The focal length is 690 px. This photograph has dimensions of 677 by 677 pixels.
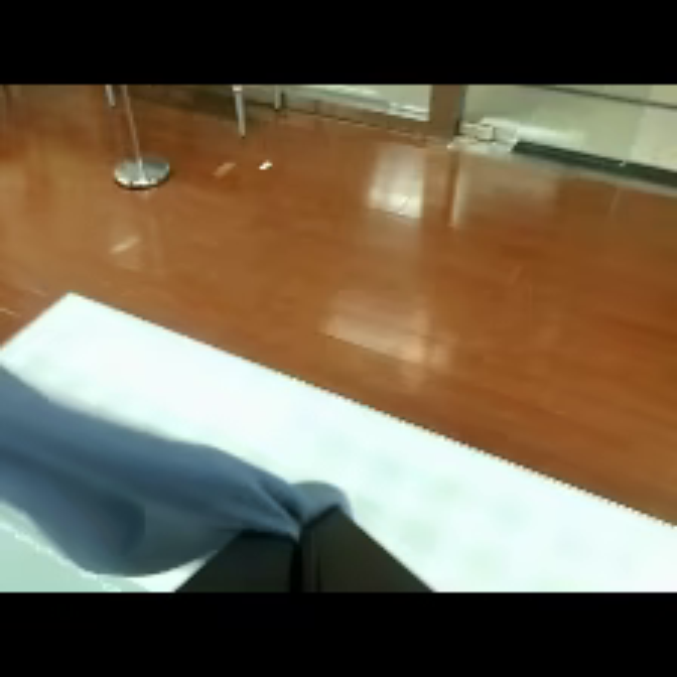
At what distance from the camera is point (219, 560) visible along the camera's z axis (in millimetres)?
144
